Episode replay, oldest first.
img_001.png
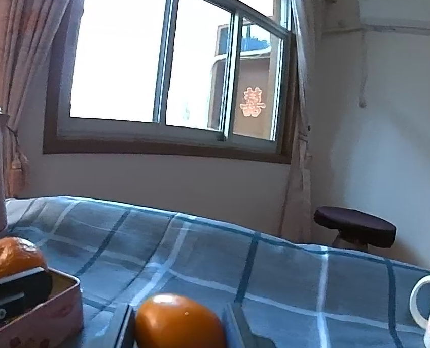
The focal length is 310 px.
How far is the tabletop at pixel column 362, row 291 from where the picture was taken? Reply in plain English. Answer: The camera sees the tabletop at pixel column 362, row 291 at a depth of 0.35 metres.
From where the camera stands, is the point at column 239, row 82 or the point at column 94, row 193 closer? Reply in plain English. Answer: Depth-wise, of the point at column 239, row 82 and the point at column 94, row 193, the nearer is the point at column 94, row 193.
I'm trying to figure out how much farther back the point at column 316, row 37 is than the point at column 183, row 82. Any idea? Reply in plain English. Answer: Subtracting the depth of the point at column 183, row 82 from that of the point at column 316, row 37 gives 0.64 metres.
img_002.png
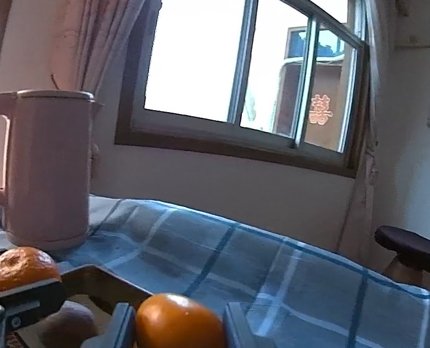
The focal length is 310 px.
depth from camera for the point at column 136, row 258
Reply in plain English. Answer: The depth of the point at column 136, row 258 is 0.40 metres.
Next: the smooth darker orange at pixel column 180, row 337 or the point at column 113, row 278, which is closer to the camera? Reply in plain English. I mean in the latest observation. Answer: Comparing how far the smooth darker orange at pixel column 180, row 337 and the point at column 113, row 278 are from the camera, the nearer is the smooth darker orange at pixel column 180, row 337.
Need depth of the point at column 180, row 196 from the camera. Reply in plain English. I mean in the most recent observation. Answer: The z-distance from the camera to the point at column 180, row 196 is 1.40 metres.
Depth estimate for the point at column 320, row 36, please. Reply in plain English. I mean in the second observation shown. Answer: Along the camera's viewing axis, the point at column 320, row 36 is 1.93 metres out.
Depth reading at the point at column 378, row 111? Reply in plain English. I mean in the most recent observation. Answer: The z-distance from the camera to the point at column 378, row 111 is 2.14 metres.
